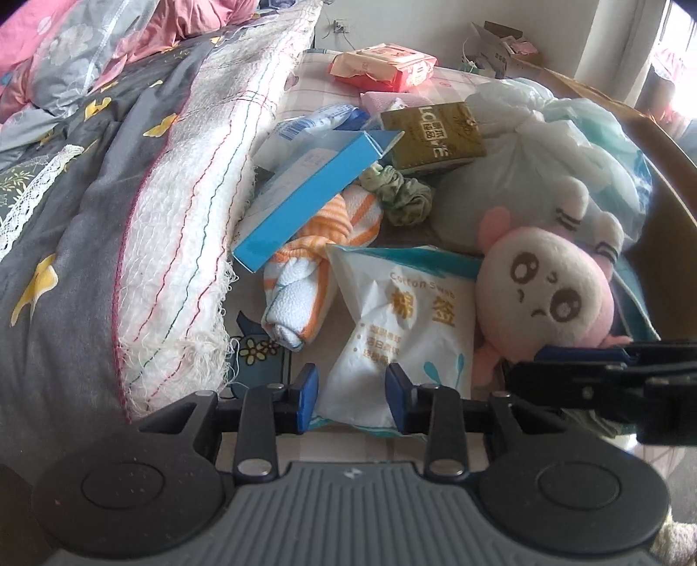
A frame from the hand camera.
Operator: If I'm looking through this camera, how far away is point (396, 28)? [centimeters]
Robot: 137.7
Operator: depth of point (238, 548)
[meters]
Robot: 0.038
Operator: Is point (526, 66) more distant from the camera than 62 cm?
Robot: Yep.
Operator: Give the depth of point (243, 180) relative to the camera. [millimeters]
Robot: 223
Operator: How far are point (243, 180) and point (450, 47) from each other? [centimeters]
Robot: 196.7
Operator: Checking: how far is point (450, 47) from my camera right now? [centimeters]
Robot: 144.9
